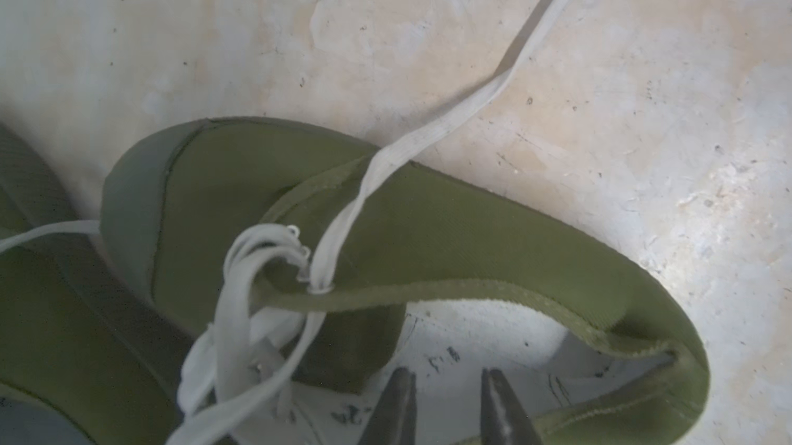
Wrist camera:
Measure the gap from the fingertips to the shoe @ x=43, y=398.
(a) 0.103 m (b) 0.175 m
(b) 0.175 m
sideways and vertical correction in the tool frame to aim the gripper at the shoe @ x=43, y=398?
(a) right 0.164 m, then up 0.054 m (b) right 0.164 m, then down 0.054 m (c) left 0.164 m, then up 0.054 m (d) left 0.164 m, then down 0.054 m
(d) left 0.164 m, then down 0.054 m
